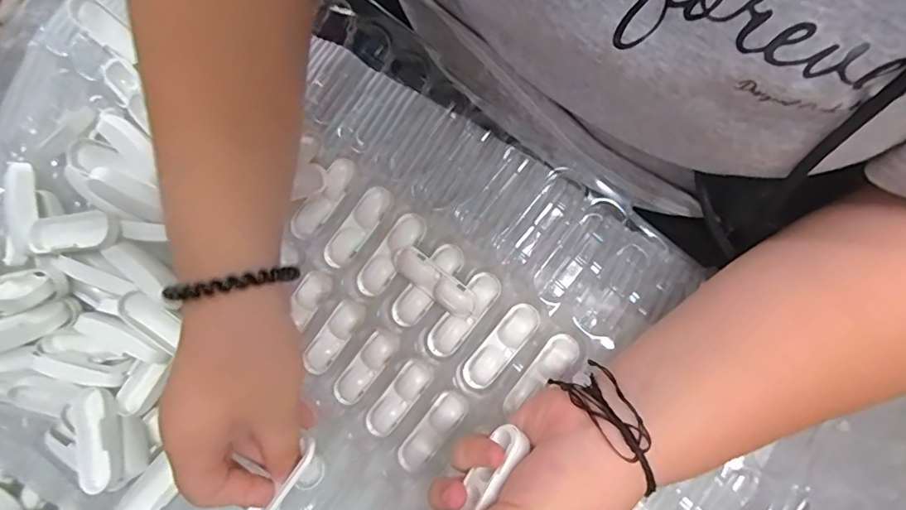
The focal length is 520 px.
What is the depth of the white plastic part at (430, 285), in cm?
33.0
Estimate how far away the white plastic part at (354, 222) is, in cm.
34.7
